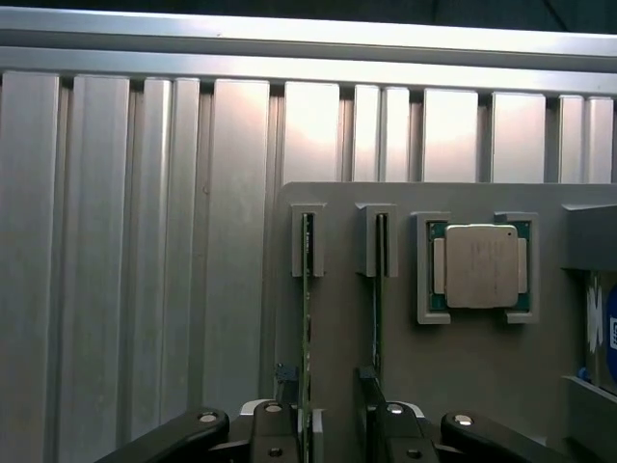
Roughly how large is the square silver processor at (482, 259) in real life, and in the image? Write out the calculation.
Real size ~ 4.3 cm
Endpoints: (482, 225), (482, 308)
Size in the image = 308 - 225 = 83 px
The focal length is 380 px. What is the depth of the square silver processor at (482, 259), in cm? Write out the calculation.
Depth = focal length * real size / size in the image = 380 * 4.3 / 83 = 19.7 cm
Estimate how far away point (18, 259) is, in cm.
21.0
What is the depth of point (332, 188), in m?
0.208
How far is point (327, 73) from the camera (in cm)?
21.6
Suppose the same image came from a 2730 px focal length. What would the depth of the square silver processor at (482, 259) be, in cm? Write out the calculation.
Depth = focal length * real size / size in the image = 2730 * 4.3 / 83 = 141.4 cm
